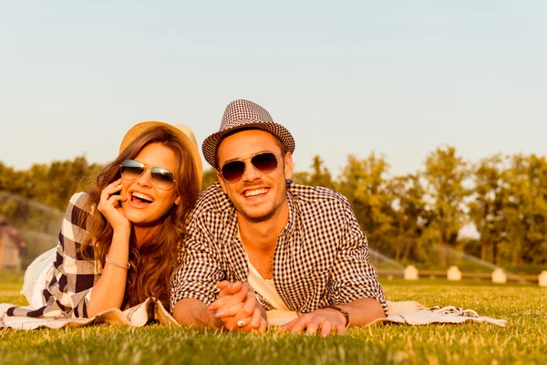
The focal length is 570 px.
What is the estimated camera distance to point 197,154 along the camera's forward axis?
258 inches

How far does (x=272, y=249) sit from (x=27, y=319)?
7.94ft

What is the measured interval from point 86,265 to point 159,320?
1.04 m

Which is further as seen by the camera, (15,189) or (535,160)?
(15,189)

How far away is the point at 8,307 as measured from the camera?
20.2 feet

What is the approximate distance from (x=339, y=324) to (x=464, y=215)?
49527 millimetres

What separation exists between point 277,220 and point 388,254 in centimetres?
4719

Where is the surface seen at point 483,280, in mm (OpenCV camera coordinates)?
(14937, 6966, 40844)

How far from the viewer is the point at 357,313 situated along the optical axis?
480 centimetres

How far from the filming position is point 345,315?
462cm

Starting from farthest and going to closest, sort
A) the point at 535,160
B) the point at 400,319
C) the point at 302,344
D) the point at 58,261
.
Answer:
the point at 535,160 → the point at 58,261 → the point at 400,319 → the point at 302,344

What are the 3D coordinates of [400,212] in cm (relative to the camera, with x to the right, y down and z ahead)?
(1160, 270, 5241)

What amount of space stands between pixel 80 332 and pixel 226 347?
5.37ft

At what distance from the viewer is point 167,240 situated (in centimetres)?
605

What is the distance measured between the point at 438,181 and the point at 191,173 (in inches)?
1848

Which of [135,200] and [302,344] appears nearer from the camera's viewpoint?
[302,344]

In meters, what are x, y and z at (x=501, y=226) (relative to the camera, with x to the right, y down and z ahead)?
(21.20, 4.10, 53.34)

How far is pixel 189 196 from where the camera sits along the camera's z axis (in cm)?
627

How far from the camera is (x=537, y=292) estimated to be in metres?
15.3

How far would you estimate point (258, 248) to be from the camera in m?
5.72

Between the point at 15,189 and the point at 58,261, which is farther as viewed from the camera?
the point at 15,189

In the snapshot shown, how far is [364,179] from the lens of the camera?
165 ft

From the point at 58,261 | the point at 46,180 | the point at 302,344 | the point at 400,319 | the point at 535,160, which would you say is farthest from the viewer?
the point at 46,180
